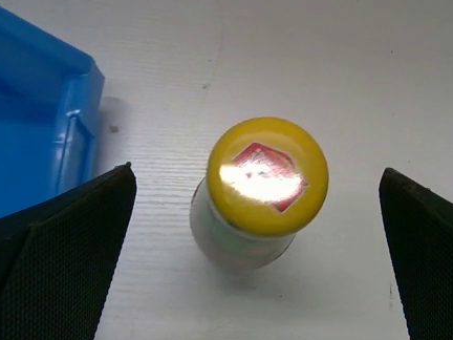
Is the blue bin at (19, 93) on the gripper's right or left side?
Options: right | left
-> left
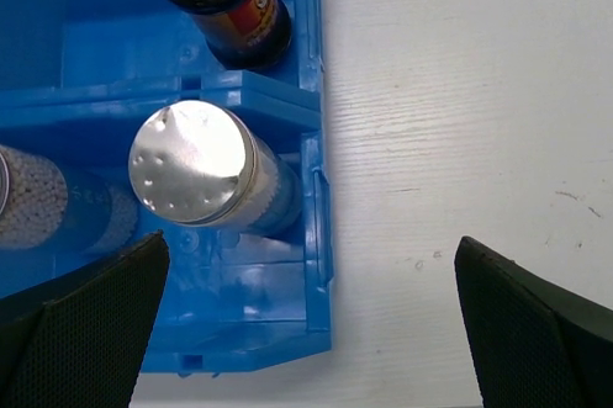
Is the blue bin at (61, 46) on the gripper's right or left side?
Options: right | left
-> left
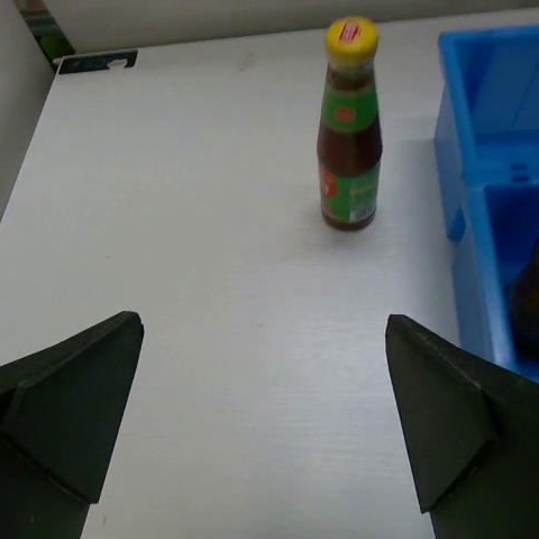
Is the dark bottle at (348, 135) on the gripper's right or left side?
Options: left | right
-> right
